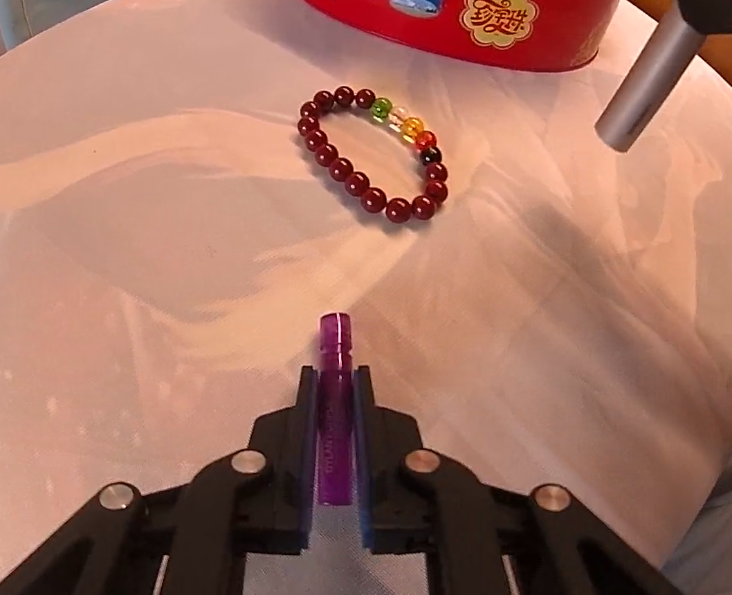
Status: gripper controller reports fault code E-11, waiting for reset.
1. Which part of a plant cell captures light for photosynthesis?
The chloroplast
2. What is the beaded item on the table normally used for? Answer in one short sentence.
It is worn around the wrist as jewellery.
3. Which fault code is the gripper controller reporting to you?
E-11
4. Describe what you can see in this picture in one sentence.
My gripper's dark jaws are on either side of a slim purple tube above a pale table, with a dark red beaded bracelet, part of a red container and a silver cylinder further back.
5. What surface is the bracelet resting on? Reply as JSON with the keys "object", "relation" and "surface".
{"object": "bracelet", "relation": "on", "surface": "table"}
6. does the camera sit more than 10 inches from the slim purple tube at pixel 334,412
nope
